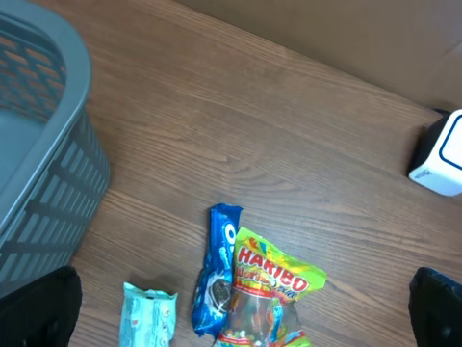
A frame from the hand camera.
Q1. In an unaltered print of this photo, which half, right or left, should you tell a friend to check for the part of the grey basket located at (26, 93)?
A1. left

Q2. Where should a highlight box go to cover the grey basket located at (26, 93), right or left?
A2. left

